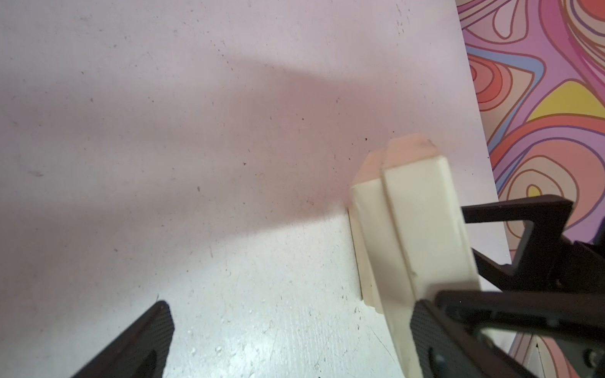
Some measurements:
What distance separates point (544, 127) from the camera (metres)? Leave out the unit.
0.547

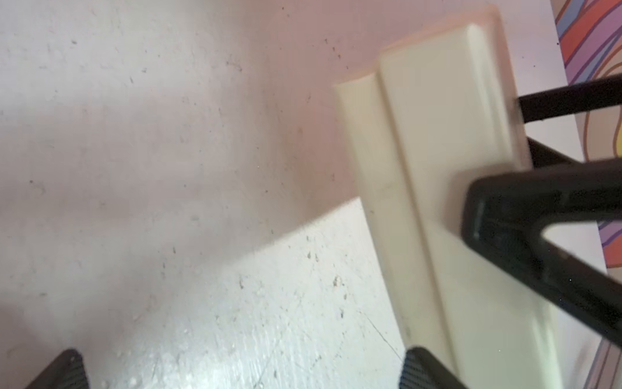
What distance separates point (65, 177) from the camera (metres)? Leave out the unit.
0.100

